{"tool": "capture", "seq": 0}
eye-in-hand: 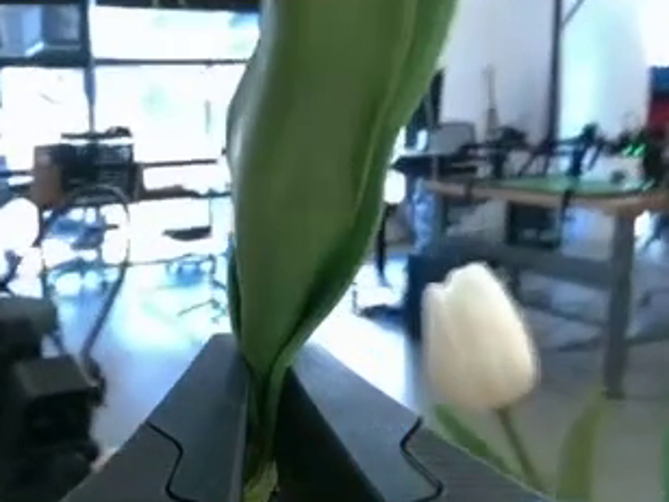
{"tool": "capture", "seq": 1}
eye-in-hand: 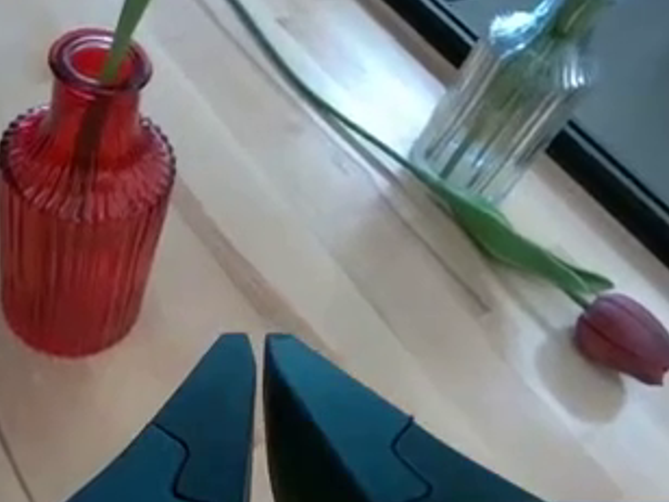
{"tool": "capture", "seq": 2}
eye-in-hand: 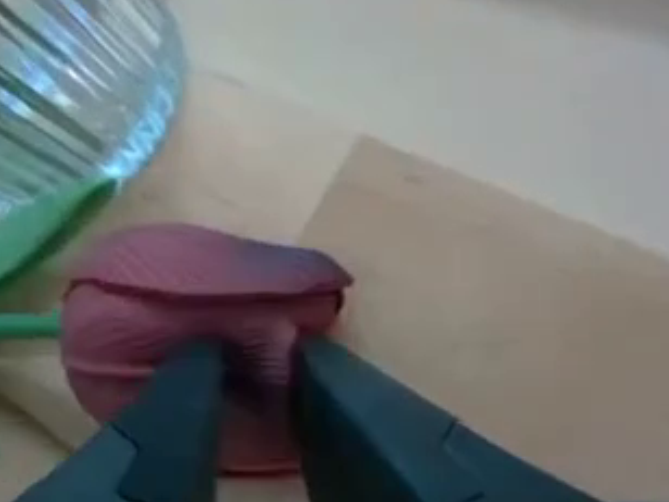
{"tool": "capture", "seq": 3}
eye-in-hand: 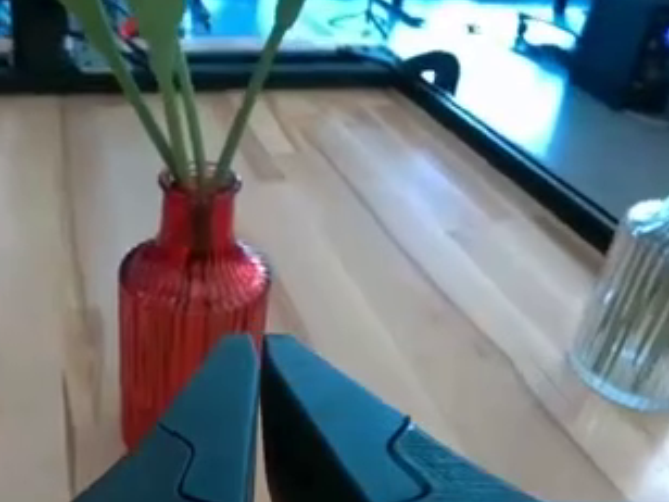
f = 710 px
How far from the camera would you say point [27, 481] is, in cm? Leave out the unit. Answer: 27
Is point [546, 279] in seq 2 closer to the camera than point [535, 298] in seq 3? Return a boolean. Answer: true
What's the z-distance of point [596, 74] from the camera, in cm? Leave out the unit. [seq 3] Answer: 364
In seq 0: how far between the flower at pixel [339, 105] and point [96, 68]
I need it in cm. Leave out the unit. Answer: 508
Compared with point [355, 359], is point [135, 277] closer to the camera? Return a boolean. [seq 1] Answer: true
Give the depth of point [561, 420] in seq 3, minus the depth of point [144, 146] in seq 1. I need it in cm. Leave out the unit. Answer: 14
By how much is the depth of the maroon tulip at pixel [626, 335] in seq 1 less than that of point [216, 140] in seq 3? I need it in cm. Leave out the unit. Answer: 24
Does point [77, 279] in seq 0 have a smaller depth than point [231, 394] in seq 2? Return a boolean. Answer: false
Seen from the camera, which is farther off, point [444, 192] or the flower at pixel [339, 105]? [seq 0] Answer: point [444, 192]
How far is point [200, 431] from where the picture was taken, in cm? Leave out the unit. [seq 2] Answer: 7
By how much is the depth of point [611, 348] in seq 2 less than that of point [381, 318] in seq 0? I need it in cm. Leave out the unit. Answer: 417
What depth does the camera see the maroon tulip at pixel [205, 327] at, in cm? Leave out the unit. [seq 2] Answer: 10
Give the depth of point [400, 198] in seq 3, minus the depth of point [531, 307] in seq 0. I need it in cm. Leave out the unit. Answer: -332
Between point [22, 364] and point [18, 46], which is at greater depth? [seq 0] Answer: point [18, 46]
